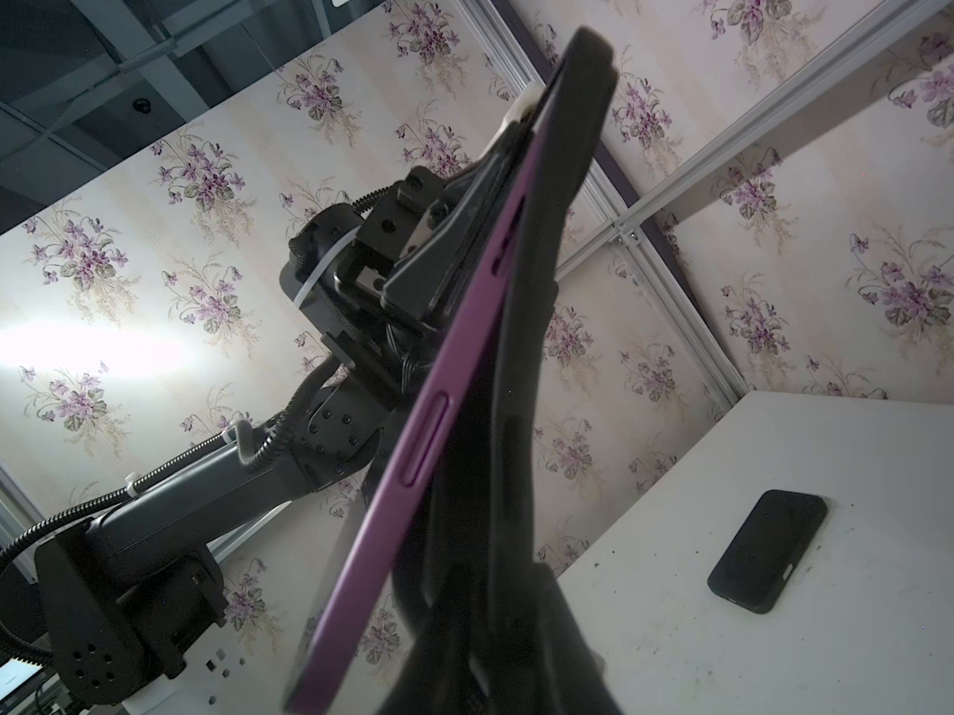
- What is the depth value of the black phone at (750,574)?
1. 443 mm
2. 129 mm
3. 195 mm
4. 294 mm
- 1
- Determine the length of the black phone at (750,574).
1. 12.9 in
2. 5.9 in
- 2
